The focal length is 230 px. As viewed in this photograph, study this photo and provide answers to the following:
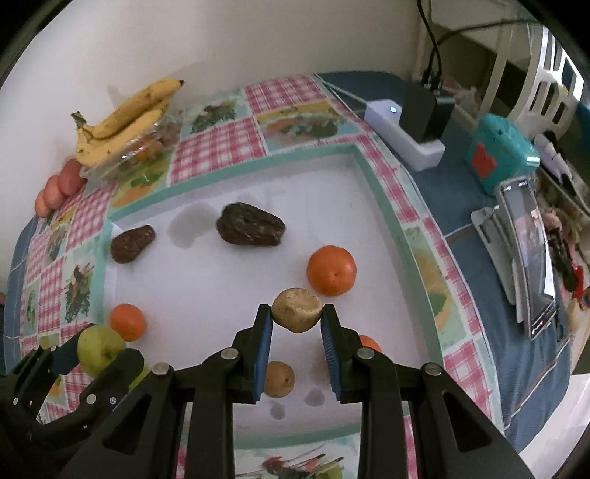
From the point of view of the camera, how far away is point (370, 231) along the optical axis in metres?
0.19

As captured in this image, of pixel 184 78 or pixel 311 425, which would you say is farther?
pixel 184 78

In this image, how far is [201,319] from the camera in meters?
0.17

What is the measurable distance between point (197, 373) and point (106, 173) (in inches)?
13.58

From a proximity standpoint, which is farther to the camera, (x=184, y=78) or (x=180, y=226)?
(x=184, y=78)

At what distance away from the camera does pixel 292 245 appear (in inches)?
7.51

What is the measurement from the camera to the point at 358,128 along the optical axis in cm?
24.2

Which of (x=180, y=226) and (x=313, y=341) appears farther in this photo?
(x=180, y=226)

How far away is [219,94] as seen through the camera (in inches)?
13.36

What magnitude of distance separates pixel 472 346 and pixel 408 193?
16.2 cm

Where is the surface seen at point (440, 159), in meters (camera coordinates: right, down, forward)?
(0.187, -0.120, 0.227)

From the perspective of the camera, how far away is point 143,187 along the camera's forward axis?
9.73 inches

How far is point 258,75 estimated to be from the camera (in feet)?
1.08

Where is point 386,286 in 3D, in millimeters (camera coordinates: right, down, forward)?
(74, 26, 169)

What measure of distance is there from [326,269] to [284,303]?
0.153 feet

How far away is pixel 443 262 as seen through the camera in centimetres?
17.5

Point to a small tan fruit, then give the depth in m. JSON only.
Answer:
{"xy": [295, 309], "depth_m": 0.113}

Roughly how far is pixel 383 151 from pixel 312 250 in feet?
0.48
